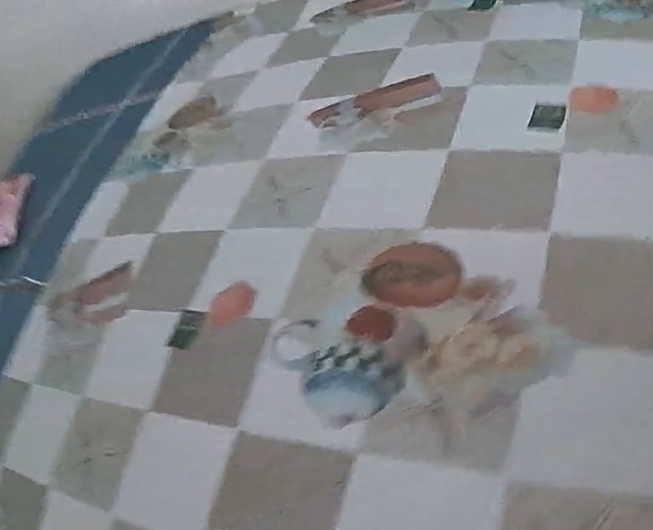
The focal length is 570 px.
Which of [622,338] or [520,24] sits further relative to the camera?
[520,24]

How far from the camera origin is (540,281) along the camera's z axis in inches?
9.73

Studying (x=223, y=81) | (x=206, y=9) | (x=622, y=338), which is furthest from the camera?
(x=206, y=9)

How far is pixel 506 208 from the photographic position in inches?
11.07

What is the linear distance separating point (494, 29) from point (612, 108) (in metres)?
0.135

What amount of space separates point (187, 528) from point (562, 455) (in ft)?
0.580

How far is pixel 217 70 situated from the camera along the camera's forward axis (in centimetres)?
52.0

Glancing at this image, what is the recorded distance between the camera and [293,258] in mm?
321

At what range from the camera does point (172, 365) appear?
12.31 inches

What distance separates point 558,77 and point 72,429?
37.5 cm

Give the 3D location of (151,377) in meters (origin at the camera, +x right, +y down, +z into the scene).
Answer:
(-0.103, 0.059, 0.314)

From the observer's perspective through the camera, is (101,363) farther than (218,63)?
No

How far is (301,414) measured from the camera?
10.14 inches

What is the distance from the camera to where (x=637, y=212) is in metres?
0.248

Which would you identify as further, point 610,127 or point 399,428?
point 610,127

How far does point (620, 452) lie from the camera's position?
187 mm

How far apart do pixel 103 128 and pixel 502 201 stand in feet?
1.465

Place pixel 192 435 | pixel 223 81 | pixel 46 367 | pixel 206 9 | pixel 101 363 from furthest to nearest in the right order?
pixel 206 9 > pixel 223 81 > pixel 46 367 > pixel 101 363 > pixel 192 435

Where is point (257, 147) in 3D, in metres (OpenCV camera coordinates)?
(-0.052, -0.085, 0.405)

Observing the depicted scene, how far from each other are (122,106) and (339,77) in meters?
0.276

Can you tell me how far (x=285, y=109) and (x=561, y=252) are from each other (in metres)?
0.249

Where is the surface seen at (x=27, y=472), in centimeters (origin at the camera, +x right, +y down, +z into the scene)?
(-20.6, 11.9, 32.1)

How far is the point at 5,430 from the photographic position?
35.5 cm
